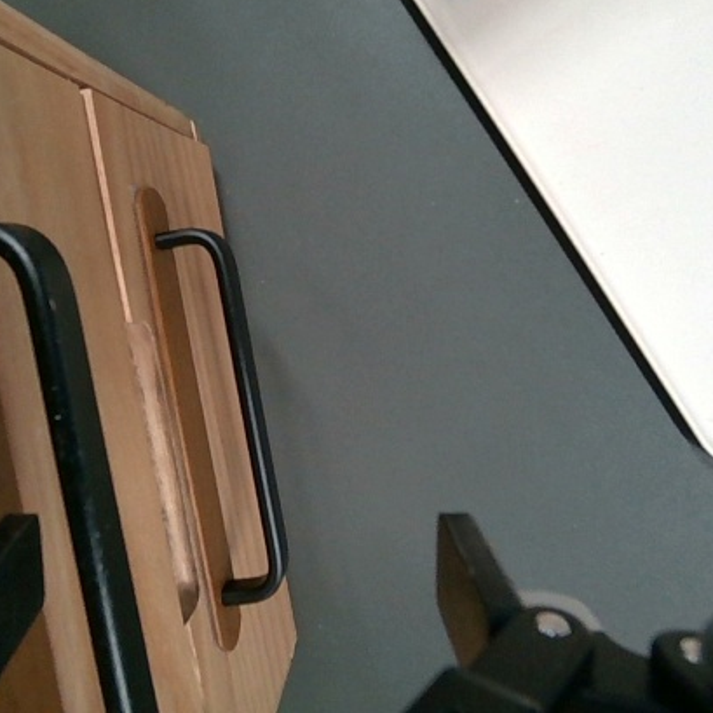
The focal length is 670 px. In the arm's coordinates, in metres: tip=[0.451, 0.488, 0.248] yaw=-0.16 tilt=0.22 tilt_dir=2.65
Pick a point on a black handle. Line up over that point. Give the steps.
Black handle: at (241, 591)
Spot straight below the gripper: (350, 354)
Error right in the picture ≈ -0.036 m
Error up in the picture ≈ -0.088 m
Picture right, in the arm's axes = (cos(yaw), sin(yaw)) = (cos(-0.16), sin(-0.16)) = (0.987, -0.159)
Picture up, in the arm's axes = (-sin(yaw), cos(yaw)) = (0.159, 0.987)
Move = error right × picture right + error up × picture up = -0.036 × (0.987, -0.159) + (-0.088) × (0.159, 0.987) = (-0.050, -0.081) m
Target = tip + move = (0.451, 0.488) + (-0.050, -0.081) = (0.401, 0.407) m
Length of the move = √((-0.050)² + (-0.081)²) = 0.095 m
Lined up before the move (within 0.02 m)? 0.095 ≥ 0.02, so no
